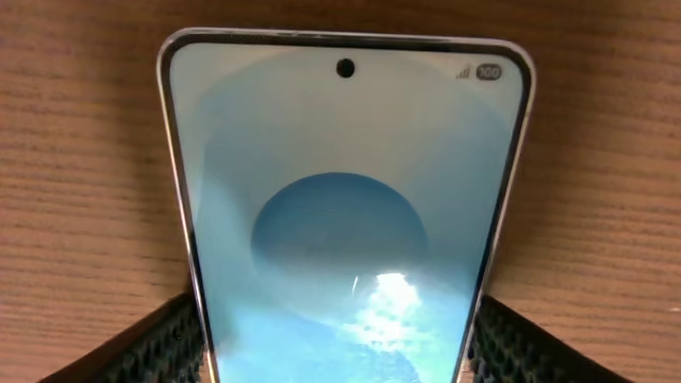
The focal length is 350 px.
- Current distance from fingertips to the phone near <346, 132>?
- Roughly 5.3cm.
